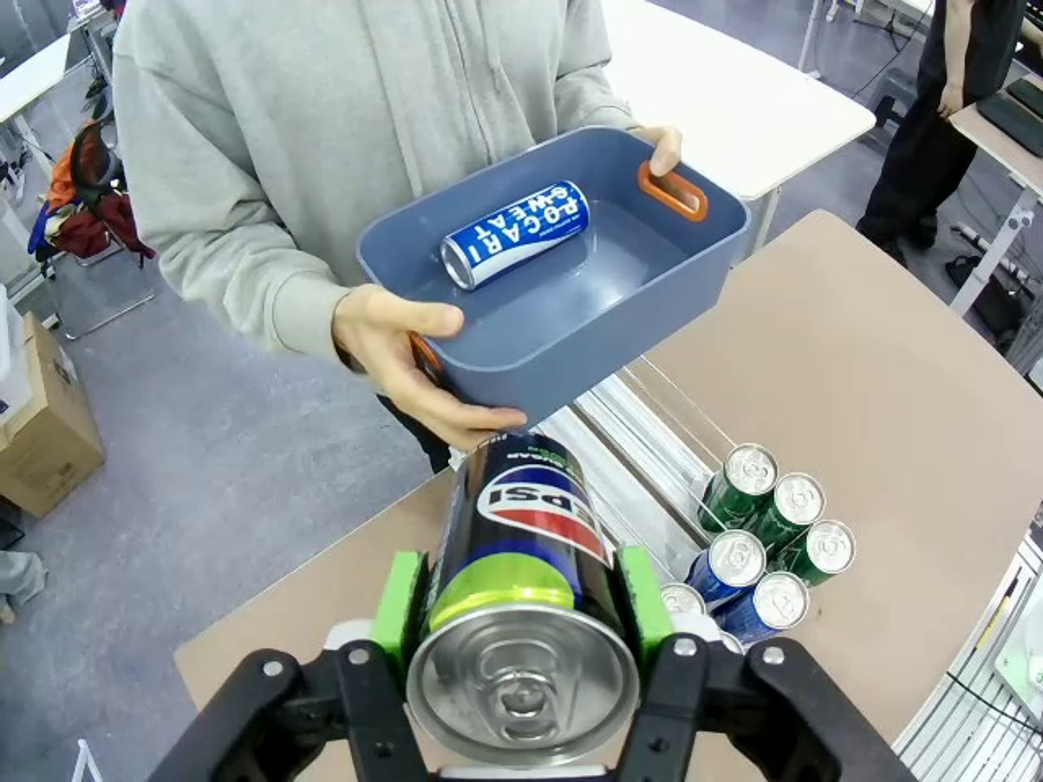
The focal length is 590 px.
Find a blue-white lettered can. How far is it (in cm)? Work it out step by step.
Position in the image: (512, 235)
Endpoints: (447, 269), (584, 197)
Span in the image = sqrt((584 - 447)**2 + (269 - 197)**2) = 155 px
Real span ~ 14.1 cm
Distance from the camera = focal length * real span / span in the image = 590 * 14.1 / 155 = 53.7 cm
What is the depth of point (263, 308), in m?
0.437
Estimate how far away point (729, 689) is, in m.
0.093
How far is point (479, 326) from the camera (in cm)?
50.6
